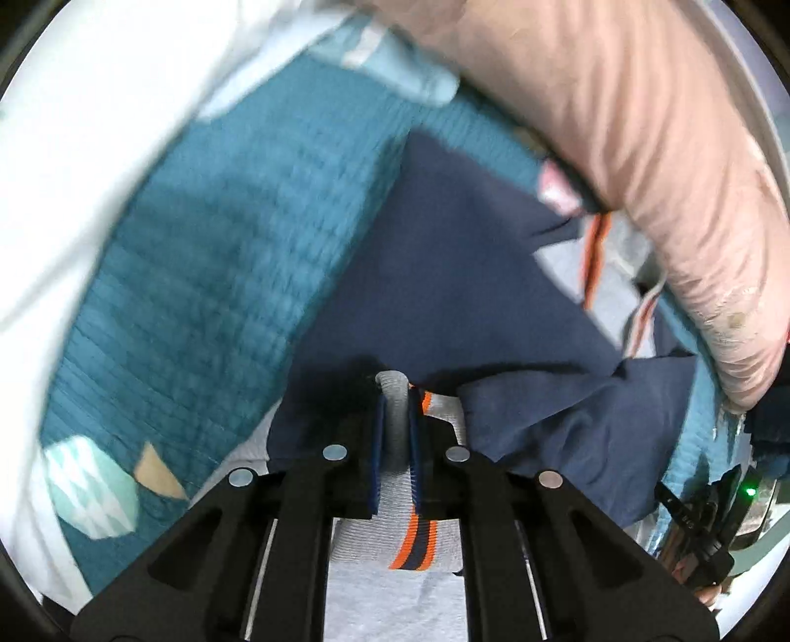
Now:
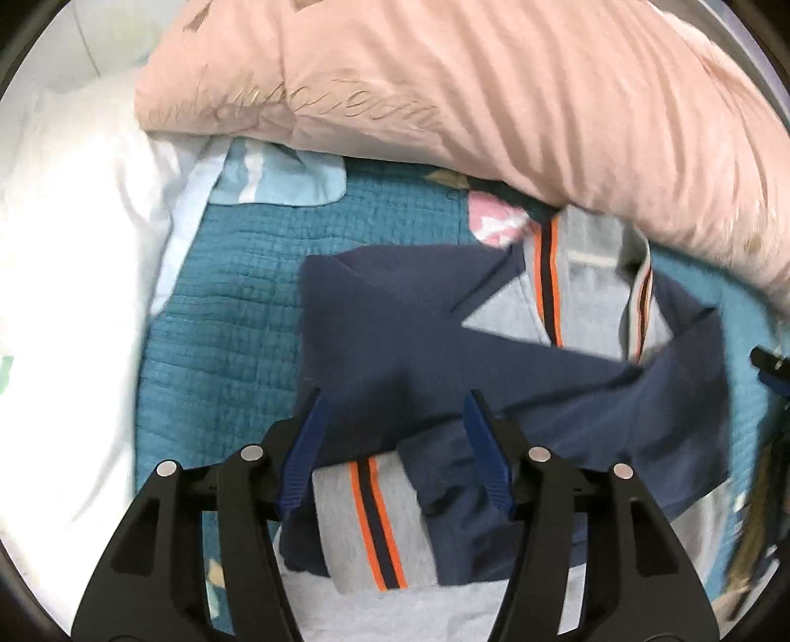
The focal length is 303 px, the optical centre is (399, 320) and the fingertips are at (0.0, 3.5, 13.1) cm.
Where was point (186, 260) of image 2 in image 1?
[258, 87]
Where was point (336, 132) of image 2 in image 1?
[485, 51]
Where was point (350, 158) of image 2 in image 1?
[464, 79]
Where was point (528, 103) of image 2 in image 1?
[640, 116]
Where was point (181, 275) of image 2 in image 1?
[246, 99]
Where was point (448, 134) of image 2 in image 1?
[572, 104]
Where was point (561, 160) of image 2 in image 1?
[636, 172]
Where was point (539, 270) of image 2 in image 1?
[590, 246]
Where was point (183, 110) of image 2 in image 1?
out of view
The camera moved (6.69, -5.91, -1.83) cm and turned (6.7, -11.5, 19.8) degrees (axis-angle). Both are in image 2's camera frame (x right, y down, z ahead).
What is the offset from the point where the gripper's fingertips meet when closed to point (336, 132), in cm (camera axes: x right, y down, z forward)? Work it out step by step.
In image 1: (485, 51)
Lens distortion: noticeable, but triangulation still works here
Corrected for the turn = (485, 51) rotated by (-6.7, 11.5, -19.8) degrees = (453, 76)
Shift in x = 453 - 336 = 117 px
Pixels from centre = 453 - 399 = 54 px
Depth = (focal length * move right - pixels from centre * move ahead) / shift = (303 * 6.69 - 54 * (-1.83)) / 117 = (2027.07 - (-98.82)) / 117 = 2125.89 / 117 = 18.2 cm
Right of the camera ~ -4.5 cm
Down from the camera ~ -13.4 cm
Offset = (right, down, depth) - fingertips = (-4.5, -13.4, 18.2) - (0.0, 3.5, 13.1) = (-4.5, -16.9, 5.1) cm
Between the fingers? no
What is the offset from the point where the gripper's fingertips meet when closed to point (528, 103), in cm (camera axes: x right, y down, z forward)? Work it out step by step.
In image 1: (640, 116)
Lens distortion: too large to triangulate
Depth by eye ~ 14.5 cm
Right of the camera ~ 8.3 cm
Down from the camera ~ -14.0 cm
Offset = (right, down, depth) - fingertips = (8.3, -14.0, 14.5) - (0.0, 3.5, 13.1) = (8.3, -17.5, 1.4) cm
Between the fingers? no
